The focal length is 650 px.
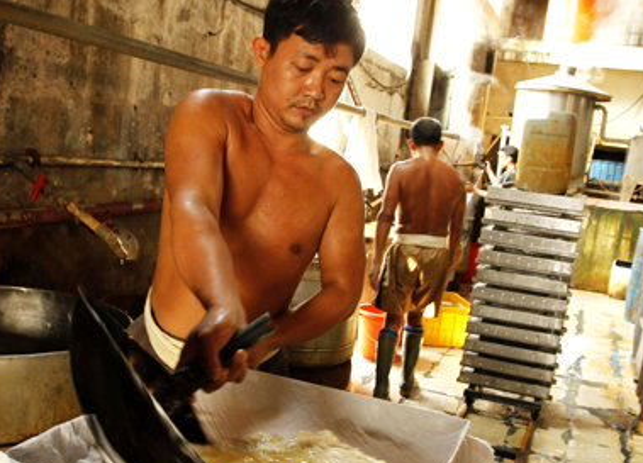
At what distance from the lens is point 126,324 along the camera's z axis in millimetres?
2666

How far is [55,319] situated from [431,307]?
17.0 ft

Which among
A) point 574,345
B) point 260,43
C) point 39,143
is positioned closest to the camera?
point 260,43

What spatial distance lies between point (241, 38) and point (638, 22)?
49.6 feet

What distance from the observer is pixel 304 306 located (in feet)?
7.23

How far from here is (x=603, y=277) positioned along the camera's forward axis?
41.6ft

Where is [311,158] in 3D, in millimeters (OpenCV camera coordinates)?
(-38, -257, 2341)

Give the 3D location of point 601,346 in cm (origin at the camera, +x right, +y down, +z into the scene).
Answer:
(374, 155, 866)

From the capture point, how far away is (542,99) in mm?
6551

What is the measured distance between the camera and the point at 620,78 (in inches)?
671

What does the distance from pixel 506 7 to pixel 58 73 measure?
1835 centimetres

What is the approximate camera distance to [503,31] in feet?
63.8

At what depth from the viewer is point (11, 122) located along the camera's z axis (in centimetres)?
338

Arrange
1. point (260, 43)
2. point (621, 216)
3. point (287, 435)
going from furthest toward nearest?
point (621, 216) → point (260, 43) → point (287, 435)

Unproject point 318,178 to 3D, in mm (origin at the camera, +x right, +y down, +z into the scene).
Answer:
(-13, -184, 2326)

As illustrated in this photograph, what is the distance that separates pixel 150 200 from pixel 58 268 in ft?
2.89

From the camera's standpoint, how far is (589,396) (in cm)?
663

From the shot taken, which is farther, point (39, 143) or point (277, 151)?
point (39, 143)

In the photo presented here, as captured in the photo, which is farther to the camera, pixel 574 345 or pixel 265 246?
pixel 574 345

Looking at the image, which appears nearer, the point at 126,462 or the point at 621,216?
the point at 126,462

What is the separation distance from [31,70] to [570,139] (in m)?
4.00

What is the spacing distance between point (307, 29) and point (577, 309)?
33.2 feet

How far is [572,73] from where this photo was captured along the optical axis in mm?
6972
